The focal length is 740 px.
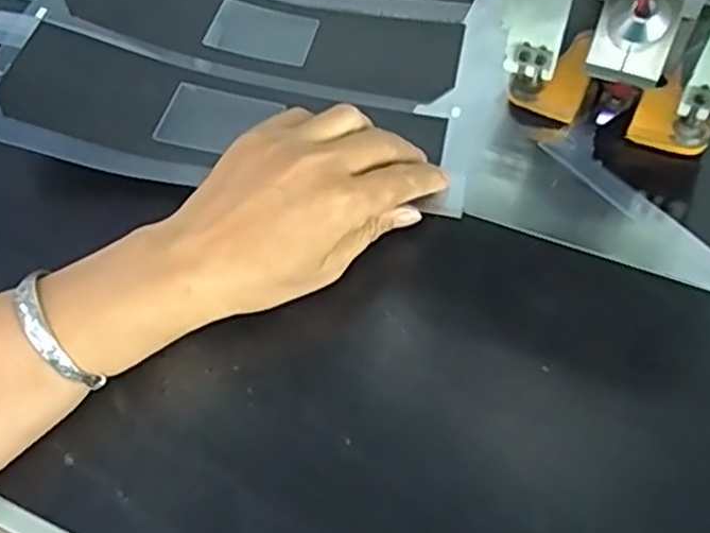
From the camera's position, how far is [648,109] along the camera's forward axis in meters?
0.436

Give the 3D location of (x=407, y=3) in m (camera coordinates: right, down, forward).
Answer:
(0.034, -0.184, 0.520)

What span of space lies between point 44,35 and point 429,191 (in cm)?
26.3

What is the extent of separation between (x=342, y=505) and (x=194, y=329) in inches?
4.17

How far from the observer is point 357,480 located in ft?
1.086

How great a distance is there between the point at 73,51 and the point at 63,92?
37mm

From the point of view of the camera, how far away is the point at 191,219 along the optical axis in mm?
351

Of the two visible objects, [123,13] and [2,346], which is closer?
[2,346]

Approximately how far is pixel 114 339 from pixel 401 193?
6.04 inches

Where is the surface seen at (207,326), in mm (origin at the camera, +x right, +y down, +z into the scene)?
(-73, 29, 357)

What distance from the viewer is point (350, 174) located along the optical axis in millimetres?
356

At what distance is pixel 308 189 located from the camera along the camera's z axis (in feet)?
1.126

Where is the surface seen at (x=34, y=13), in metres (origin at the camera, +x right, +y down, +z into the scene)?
(-0.203, -0.159, 0.450)

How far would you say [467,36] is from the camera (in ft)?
1.623

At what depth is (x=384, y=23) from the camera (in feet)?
1.654

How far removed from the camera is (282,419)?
0.346 m

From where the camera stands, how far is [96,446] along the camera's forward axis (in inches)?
13.32

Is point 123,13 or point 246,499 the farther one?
point 123,13

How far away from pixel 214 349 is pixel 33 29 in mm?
244

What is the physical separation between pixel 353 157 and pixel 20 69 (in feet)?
0.728
